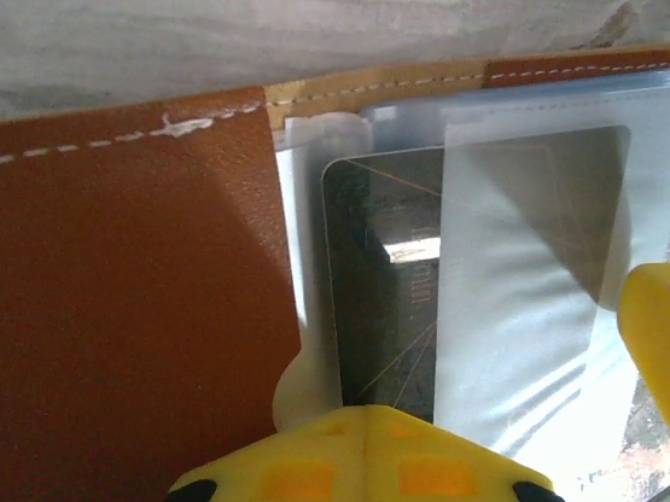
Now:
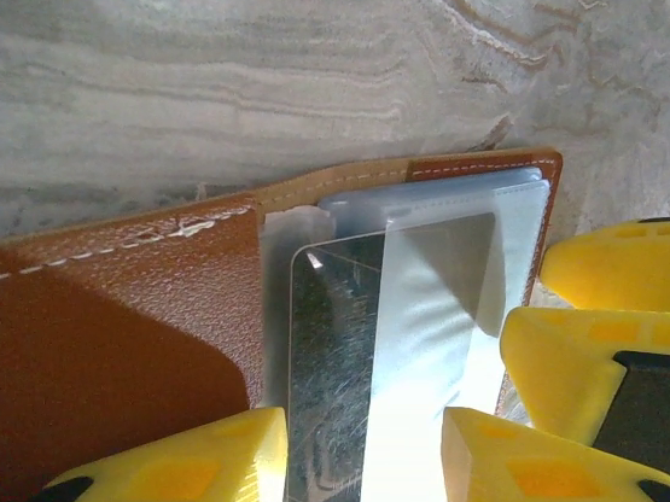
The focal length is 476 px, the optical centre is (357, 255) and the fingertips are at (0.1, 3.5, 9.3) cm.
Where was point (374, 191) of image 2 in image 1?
[436, 98]
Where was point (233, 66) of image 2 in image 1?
out of view
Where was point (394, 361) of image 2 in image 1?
[471, 318]
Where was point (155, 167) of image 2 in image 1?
[152, 67]
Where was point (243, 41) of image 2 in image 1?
out of view
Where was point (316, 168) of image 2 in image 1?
[355, 67]
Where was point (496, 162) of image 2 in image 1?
[614, 62]
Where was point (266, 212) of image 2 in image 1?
[285, 116]
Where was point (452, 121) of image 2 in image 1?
[546, 8]
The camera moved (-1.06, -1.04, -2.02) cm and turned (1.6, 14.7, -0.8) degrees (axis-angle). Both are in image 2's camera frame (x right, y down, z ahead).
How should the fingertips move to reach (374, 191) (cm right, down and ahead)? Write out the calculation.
In image 1: (436, 98)
Lens distortion: small
Without the rotation = (436, 98) rotated by (-1.6, -14.7, 0.8) degrees = (315, 114)
Shift in y = 114 - 191 = -77 px
Pixels from centre = 114 - 255 = -141 px
Depth = (focal length * move down - pixels from centre * move ahead) / shift = (476 * (-1.04) - (-141) * (-2.02)) / (-77) = (-495.04 - 284.82) / (-77) = -779.86 / (-77) = 10.1 cm
Right of the camera = (x - centre x) * depth / focal length = (374 - 357) * 10.1 / 476 = 0.4 cm
Down from the camera = (y - centre y) * depth / focal length = (191 - 255) * 10.1 / 476 = -1.4 cm
Offset = (right, down, depth) - fingertips = (0.4, -1.4, 10.1) - (0.1, 3.5, 9.3) = (0.3, -4.9, 0.8) cm
If I closed now, would that point be between the fingertips? no
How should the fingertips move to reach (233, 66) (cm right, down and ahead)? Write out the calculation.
In image 1: out of view, so can't triangulate
Depth ~ 7.8 cm
Right of the camera = (x - centre x) * depth / focal length = (233 - 357) * 7.8 / 476 = -2.0 cm
Down from the camera = (y - centre y) * depth / focal length = (66 - 255) * 7.8 / 476 = -3.1 cm
Offset = (right, down, depth) - fingertips = (-2.0, -3.1, 7.8) - (0.1, 3.5, 9.3) = (-2.1, -6.6, -1.5) cm
If I closed now, would that point be between the fingertips? no
